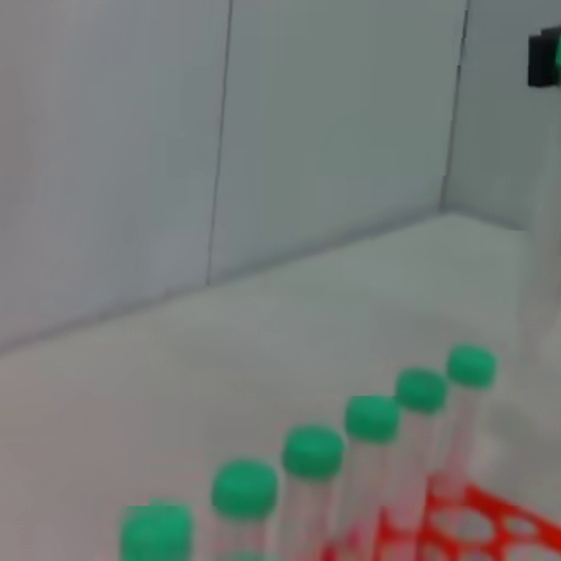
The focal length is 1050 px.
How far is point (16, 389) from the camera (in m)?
0.620
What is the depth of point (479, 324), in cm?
81.5
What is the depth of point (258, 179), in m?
0.840
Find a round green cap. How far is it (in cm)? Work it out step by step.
Position in the image: (245, 484)
Endpoints: (212, 489), (276, 489)
Size in the image = 276 - 212 = 64 px
Real size ~ 2.1 cm
Depth = focal length * real size / size in the image = 1050 * 2.1 / 64 = 34.5 cm
